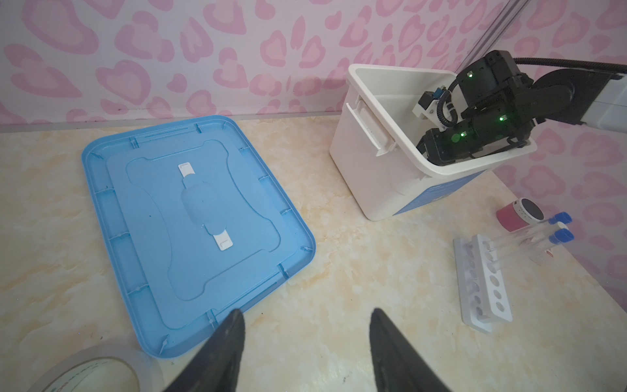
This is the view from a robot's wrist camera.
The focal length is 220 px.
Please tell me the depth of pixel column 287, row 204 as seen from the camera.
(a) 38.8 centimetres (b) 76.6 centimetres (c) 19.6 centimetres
(a)
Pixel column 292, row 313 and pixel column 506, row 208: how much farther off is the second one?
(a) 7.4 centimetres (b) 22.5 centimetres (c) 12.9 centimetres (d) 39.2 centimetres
(b)
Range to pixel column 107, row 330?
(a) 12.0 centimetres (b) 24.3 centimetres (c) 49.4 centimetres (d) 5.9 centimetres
(b)
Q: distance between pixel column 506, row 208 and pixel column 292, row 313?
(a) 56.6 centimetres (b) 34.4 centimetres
(a)
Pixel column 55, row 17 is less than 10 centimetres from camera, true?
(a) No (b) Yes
(a)
